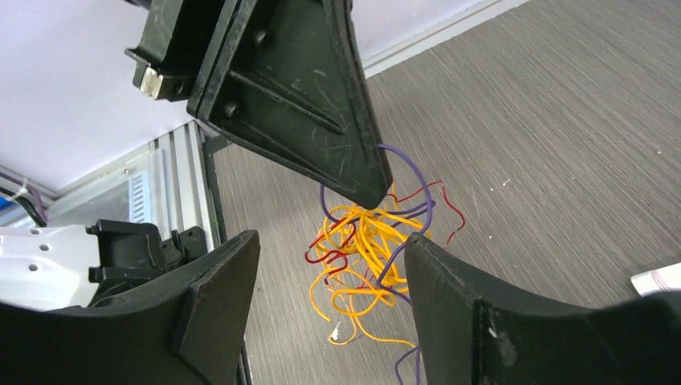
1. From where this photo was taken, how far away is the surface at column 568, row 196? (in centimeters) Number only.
35.1
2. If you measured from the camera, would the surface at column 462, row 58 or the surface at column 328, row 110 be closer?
surface at column 328, row 110
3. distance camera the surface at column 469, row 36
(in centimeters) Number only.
49.5
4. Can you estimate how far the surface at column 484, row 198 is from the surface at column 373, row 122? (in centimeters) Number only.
28.0
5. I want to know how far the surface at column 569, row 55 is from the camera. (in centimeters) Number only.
43.0
